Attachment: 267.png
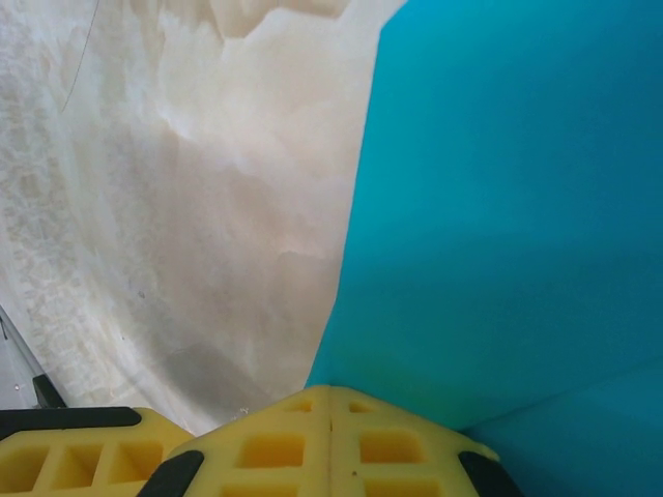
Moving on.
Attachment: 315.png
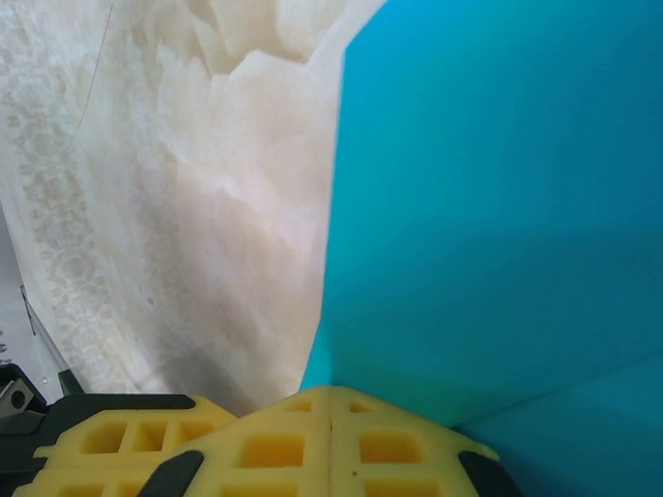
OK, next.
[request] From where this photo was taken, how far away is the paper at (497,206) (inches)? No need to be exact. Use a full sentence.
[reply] The camera's distance to the paper at (497,206) comes out to 2 inches.
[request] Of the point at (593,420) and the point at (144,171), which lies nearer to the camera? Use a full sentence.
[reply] Of the point at (593,420) and the point at (144,171), the one in front from the camera's view is the point at (593,420).
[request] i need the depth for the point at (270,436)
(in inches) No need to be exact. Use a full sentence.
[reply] The range from the camera to the point at (270,436) is 3 inches.
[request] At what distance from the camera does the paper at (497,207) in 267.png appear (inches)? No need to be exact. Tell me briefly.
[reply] The depth of the paper at (497,207) in 267.png is 2 inches.
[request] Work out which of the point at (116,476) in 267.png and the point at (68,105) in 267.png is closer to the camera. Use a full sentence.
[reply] Looking at the point at (116,476) in 267.png and the point at (68,105) in 267.png, the camera sits closer to the point at (116,476) in 267.png.
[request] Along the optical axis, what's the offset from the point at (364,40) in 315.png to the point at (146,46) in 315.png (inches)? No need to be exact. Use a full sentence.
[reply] The front-to-back separation from the point at (364,40) in 315.png back to the point at (146,46) in 315.png is 2 inches.
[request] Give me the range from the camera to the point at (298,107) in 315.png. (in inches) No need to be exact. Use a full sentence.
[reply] The point at (298,107) in 315.png has a depth from the camera of 3 inches.
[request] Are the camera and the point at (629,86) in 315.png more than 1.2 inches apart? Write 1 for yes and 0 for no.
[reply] 1
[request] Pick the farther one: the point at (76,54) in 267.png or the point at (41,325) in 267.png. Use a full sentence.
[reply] Measured from the camera, the farther of the point at (76,54) in 267.png and the point at (41,325) in 267.png is the point at (41,325) in 267.png.
